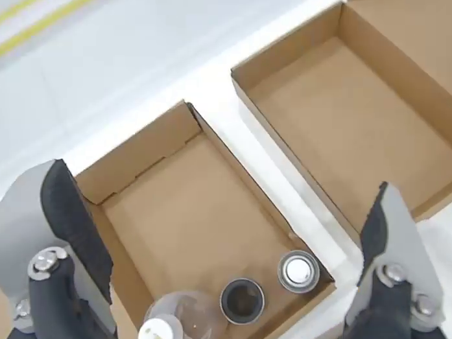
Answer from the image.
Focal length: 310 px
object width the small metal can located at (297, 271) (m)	0.04
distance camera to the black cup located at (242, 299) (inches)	14
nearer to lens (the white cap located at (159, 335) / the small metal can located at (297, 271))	white cap
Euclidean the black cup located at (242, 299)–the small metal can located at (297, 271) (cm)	8
